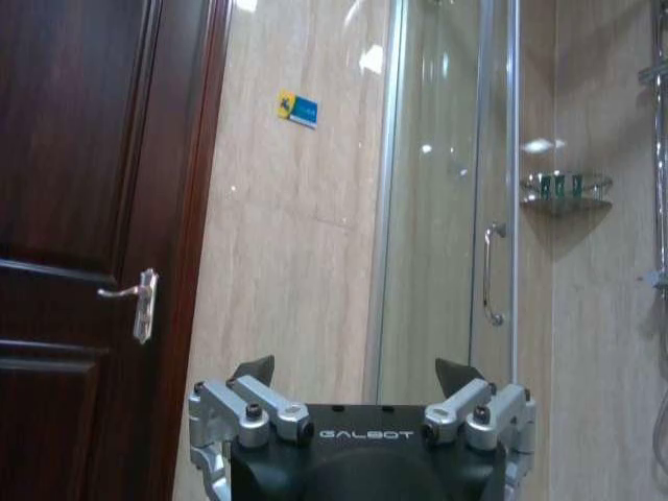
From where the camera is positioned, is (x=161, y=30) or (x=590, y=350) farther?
(x=590, y=350)

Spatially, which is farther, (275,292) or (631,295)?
(631,295)

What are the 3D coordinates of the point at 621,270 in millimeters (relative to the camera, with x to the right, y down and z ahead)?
(1039, 46, 1237)

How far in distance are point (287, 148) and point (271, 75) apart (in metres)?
0.171

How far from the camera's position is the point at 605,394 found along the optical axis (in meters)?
1.213

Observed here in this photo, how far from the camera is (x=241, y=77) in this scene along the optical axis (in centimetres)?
98.0

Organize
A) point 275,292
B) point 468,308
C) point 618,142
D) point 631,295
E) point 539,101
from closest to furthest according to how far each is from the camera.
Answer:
1. point 468,308
2. point 275,292
3. point 631,295
4. point 618,142
5. point 539,101

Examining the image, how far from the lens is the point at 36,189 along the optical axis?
0.848 metres

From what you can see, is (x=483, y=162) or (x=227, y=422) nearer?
(x=227, y=422)

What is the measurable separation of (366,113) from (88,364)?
0.971 meters

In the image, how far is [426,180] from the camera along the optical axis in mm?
1050

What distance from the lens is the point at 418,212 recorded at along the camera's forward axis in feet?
3.542

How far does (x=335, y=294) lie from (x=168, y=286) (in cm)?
46.3

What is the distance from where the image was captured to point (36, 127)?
857 millimetres

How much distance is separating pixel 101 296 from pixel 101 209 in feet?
0.575

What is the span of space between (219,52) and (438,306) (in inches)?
31.08

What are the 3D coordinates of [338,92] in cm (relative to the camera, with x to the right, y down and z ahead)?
(0.0, -39.5, 110.4)

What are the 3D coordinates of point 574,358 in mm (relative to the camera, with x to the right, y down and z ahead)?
(925, 307, 1322)

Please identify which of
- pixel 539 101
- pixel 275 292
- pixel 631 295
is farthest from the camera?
pixel 539 101

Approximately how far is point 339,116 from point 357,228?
0.277 meters

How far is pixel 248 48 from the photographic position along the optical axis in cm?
99.5

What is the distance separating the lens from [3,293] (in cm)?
81.1

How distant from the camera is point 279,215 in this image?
993 mm
